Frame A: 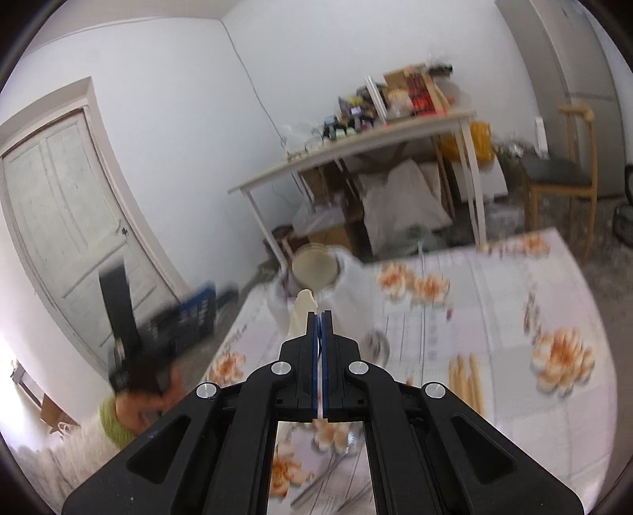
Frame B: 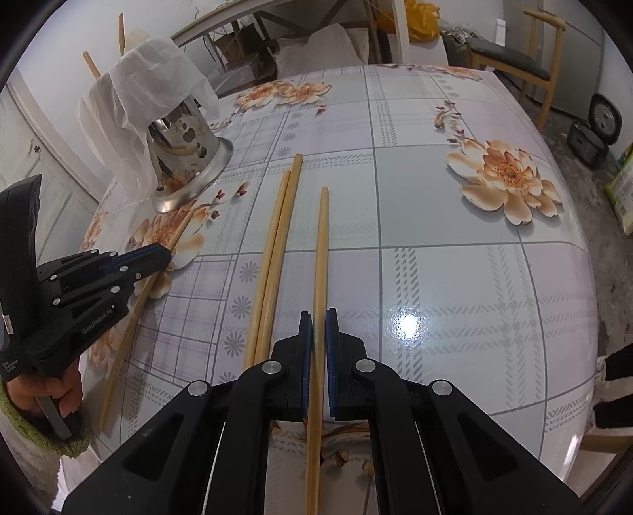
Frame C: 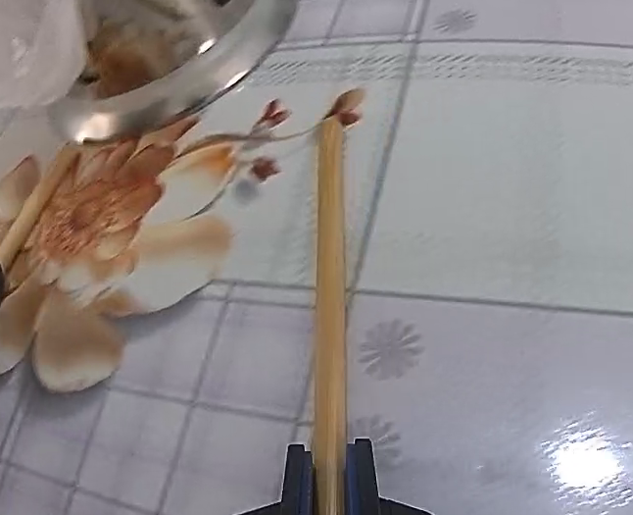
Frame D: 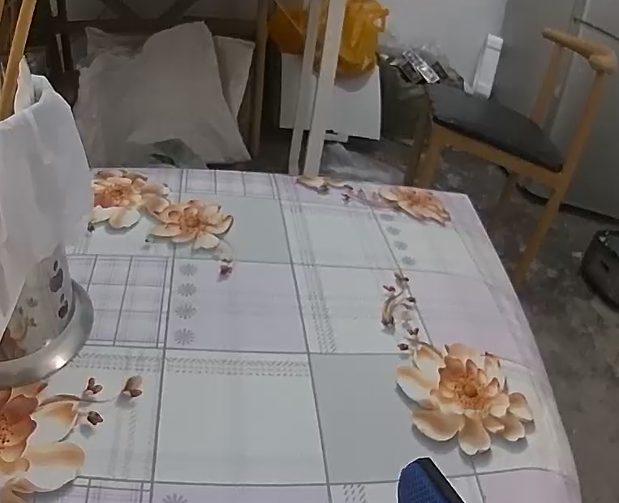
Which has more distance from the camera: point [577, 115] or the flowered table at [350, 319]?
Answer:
Looks like point [577, 115].
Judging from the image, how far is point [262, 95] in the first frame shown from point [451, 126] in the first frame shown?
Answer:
Roughly 2.17 meters in a straight line.
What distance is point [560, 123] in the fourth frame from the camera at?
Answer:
The depth is 1.65 meters.
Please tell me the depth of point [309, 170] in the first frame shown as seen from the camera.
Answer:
It's 1.76 meters away.
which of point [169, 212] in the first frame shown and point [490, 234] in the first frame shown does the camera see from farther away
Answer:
Point [169, 212] in the first frame shown is more distant.
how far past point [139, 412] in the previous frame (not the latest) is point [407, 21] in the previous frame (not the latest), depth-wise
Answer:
Around 0.06 meters, I think.
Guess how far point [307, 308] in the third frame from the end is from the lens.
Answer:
It's roughly 0.14 meters from the lens.
